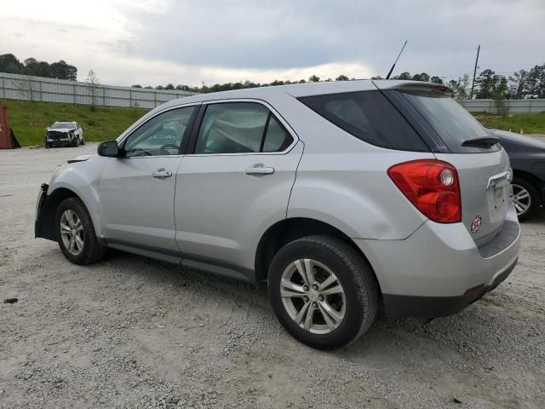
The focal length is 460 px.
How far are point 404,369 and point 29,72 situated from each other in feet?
273

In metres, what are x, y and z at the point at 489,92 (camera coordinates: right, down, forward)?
(33.72, -17.42, 71.06)

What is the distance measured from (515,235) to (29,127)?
40.8m

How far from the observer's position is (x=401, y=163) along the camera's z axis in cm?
260

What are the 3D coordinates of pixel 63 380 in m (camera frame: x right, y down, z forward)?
(-1.23, 1.03, 2.68)

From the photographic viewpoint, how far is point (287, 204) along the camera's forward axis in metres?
2.97

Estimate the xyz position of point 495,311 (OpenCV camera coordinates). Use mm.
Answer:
(1770, 850, 3631)

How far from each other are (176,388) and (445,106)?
2499 millimetres

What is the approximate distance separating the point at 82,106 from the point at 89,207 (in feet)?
179

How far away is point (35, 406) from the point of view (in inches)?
95.9

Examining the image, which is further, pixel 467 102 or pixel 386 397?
pixel 467 102

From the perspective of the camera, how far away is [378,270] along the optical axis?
267 cm

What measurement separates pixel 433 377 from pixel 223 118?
7.68ft

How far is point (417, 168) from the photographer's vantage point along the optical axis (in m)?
2.56

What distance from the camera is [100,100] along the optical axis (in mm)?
56094

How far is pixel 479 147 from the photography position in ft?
9.61

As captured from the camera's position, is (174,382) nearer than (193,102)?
Yes

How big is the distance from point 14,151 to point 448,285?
2649cm

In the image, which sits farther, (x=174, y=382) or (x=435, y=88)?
(x=435, y=88)

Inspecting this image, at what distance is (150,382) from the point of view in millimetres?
2672

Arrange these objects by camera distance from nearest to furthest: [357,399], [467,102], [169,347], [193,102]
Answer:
[357,399] → [169,347] → [193,102] → [467,102]

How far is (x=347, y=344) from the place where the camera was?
2.85 metres

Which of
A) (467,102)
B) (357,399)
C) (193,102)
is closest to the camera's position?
(357,399)
